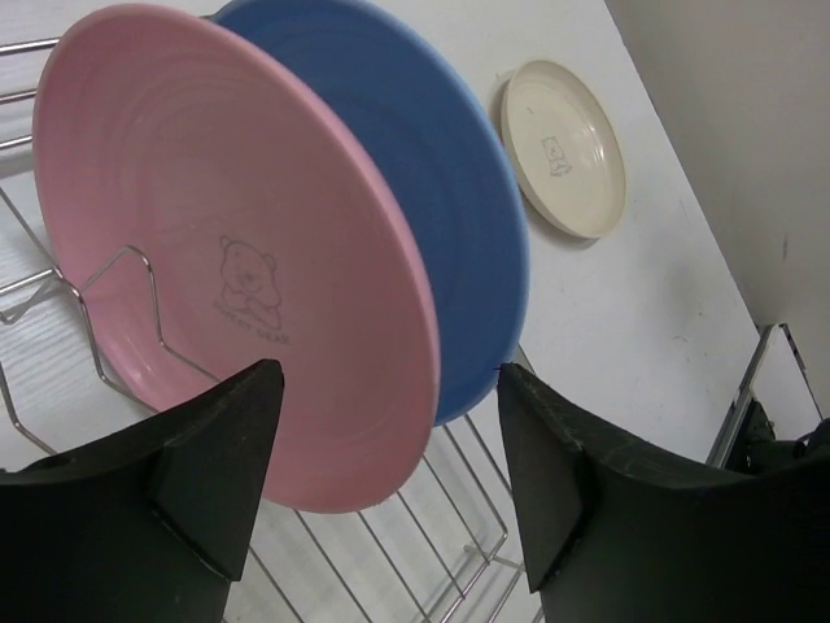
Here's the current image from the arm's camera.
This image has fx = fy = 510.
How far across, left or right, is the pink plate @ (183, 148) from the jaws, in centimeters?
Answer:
7.5 centimeters to the left to line up with the pink plate @ (183, 148).
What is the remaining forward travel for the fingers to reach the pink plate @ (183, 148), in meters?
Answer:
0.079 meters more.
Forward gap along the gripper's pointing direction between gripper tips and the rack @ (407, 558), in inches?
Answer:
0.4 inches in the pointing direction.
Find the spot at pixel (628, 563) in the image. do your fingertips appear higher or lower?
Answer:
In the image, the fingertips appear higher than the spot at pixel (628, 563).
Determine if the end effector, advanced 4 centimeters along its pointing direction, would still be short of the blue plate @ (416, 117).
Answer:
Yes
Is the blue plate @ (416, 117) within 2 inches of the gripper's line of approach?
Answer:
Yes
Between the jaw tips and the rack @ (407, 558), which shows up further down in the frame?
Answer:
The rack @ (407, 558) is further down in the frame.
